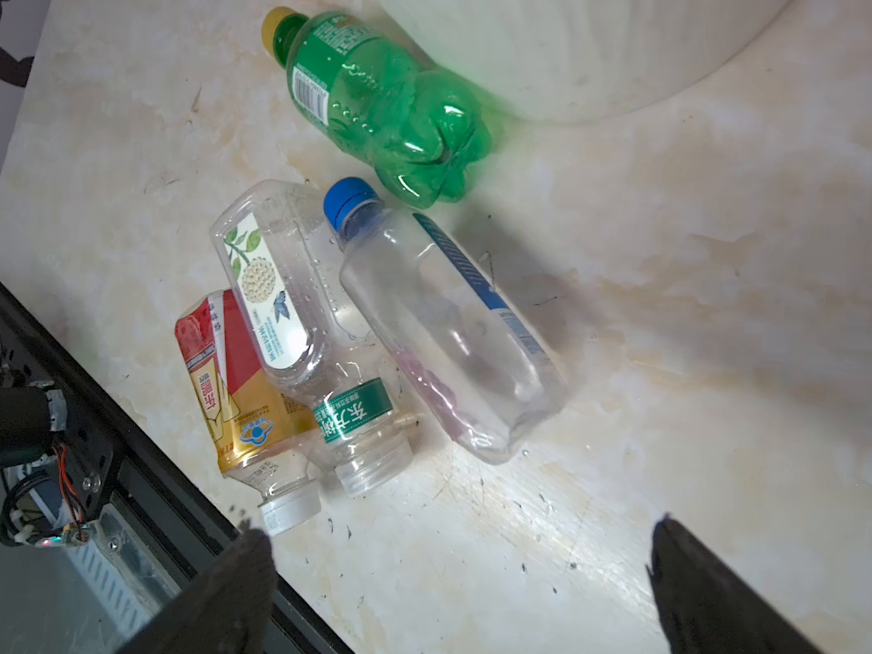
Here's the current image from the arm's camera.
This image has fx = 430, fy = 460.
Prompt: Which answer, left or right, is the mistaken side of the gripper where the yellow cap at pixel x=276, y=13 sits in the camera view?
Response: right

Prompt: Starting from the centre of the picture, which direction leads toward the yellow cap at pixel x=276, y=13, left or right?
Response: left

